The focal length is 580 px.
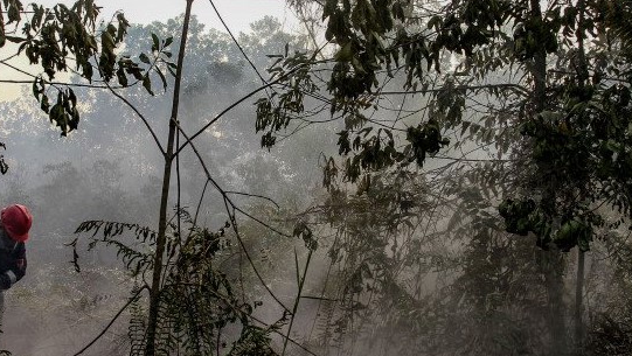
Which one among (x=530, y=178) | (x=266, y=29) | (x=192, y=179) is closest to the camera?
(x=530, y=178)

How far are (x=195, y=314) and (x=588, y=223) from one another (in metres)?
2.63

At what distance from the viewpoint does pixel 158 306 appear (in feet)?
7.77

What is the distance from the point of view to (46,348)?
31.9 ft

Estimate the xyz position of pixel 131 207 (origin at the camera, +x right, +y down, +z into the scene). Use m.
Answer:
(-6.65, 1.05, 20.24)

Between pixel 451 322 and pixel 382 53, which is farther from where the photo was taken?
pixel 451 322

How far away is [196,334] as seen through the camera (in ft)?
7.94

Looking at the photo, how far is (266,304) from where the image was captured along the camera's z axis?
1176 cm

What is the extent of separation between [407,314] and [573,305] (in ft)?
6.98

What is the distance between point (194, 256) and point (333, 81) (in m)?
1.49

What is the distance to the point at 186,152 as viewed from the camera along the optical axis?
25828mm

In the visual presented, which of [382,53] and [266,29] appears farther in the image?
[266,29]

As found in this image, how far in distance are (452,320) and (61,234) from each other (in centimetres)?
1584

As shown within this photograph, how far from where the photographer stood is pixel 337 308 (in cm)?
725

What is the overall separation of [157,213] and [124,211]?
60.1 inches

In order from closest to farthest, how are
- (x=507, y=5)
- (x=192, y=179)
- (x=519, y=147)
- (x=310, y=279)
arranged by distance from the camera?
(x=507, y=5), (x=519, y=147), (x=310, y=279), (x=192, y=179)

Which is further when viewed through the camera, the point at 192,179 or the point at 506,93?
the point at 192,179

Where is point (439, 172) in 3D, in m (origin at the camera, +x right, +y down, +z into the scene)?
(1.26, -0.06, 6.06)

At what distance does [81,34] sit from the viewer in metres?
2.53

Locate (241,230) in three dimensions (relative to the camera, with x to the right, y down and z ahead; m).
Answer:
(-1.15, 0.80, 8.71)

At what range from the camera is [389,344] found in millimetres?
6969

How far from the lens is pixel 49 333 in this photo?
1021 centimetres

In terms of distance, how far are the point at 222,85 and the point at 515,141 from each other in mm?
20875
